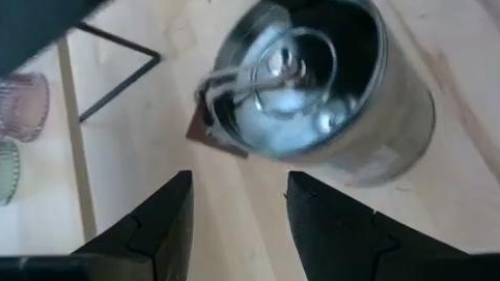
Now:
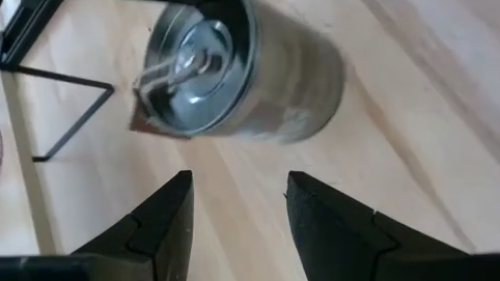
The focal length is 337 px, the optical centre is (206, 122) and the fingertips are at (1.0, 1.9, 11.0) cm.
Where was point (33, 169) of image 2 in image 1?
[80, 129]
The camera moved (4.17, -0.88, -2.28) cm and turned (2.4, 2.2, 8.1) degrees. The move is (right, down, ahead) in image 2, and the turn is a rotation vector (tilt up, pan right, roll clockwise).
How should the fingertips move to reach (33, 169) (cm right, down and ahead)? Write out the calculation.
In image 1: (80, 129)
Lens distortion: small
With the camera's turn undone = (80, 129) rotated by (-2.4, -2.2, -8.1) degrees = (68, 162)
Shift in x = 68 - 33 = 35 px
Pixels from centre = 68 - 206 = -138 px
Depth = (focal length * move right - pixels from centre * move ahead) / shift = (337 * 4.17 - (-138) * (-2.28)) / 35 = (1405.29 - 314.64) / 35 = 1090.65 / 35 = 31.2 cm
Right of the camera = (x - centre x) * depth / focal length = (33 - 206) * 31.2 / 337 = -16.0 cm
Down from the camera = (y - centre y) * depth / focal length = (169 - 122) * 31.2 / 337 = 4.4 cm
Offset = (right, down, depth) - fingertips = (-16.0, 4.4, 31.2) - (1.0, 1.9, 11.0) = (-17.0, 2.5, 20.2) cm
Is that point where the fingertips would close? no
